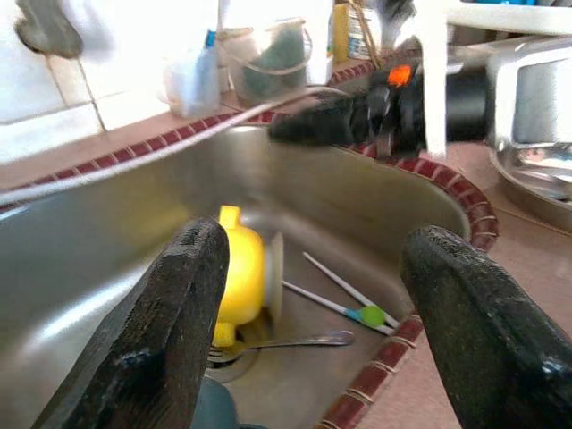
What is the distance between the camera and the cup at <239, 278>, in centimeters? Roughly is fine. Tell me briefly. Around 34 centimetres.
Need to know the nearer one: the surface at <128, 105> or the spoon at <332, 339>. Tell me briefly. The spoon at <332, 339>.
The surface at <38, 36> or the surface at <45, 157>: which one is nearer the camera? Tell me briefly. Looks like the surface at <38, 36>.
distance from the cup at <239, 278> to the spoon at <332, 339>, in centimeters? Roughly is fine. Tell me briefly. Just about 12 centimetres.
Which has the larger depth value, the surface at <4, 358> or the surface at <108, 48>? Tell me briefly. It would be the surface at <108, 48>.
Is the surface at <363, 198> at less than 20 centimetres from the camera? no
